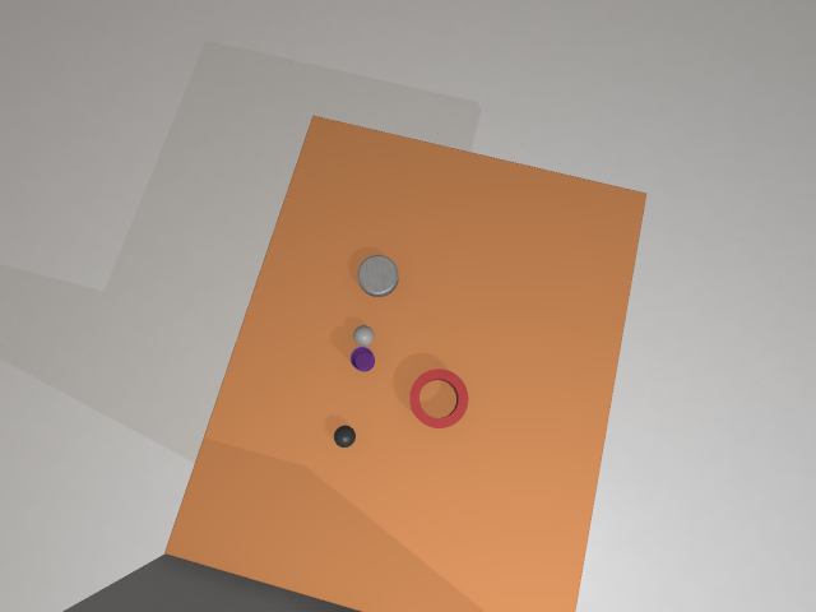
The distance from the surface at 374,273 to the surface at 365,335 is 133 mm.
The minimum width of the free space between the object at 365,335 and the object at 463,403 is 119 mm.
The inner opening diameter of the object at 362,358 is 42 mm.
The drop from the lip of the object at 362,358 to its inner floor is 57 mm.
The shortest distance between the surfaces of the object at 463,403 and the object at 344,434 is 120 mm.
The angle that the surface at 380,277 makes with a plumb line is 90°.
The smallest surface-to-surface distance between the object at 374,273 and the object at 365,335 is 66 mm.
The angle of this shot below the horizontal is 78°.
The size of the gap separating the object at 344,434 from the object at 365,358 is 109 mm.
